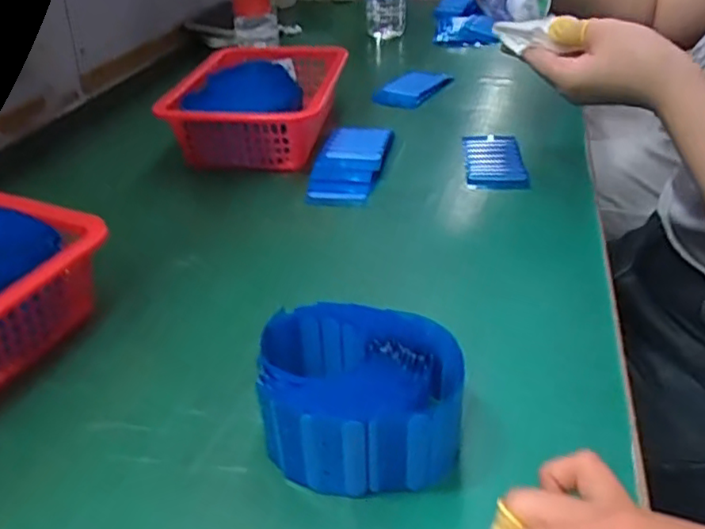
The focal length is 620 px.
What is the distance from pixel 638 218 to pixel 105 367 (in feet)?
3.08

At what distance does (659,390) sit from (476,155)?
27.8cm

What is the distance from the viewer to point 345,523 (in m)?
0.28

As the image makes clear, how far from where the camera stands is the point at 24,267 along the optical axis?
380 mm

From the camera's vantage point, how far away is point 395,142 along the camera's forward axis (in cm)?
64.5

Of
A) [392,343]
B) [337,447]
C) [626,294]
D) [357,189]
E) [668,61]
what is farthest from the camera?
[626,294]

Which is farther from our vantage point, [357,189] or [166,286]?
[357,189]

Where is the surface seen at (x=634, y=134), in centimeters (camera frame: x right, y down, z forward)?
(46.7, -21.6, 102.8)

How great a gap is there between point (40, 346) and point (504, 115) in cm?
53.7

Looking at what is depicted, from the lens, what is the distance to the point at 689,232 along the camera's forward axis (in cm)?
57.8

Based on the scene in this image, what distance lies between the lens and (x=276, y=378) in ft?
0.94

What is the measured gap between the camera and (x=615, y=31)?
45.6 cm

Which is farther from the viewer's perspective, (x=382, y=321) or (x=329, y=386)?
(x=382, y=321)

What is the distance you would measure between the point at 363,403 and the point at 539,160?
0.37m

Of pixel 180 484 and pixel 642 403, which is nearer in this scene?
pixel 180 484

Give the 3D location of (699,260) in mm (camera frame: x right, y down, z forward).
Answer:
(321, -3, 574)

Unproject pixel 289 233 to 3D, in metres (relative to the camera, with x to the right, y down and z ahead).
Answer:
(-0.058, -0.029, 0.569)

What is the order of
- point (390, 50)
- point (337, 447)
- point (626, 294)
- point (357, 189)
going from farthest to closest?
point (390, 50), point (626, 294), point (357, 189), point (337, 447)

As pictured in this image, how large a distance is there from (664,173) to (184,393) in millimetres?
923

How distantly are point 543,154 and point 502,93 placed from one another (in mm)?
228

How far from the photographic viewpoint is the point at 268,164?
0.59m

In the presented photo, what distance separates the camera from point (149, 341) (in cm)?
40.1

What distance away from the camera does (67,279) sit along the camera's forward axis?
14.97 inches
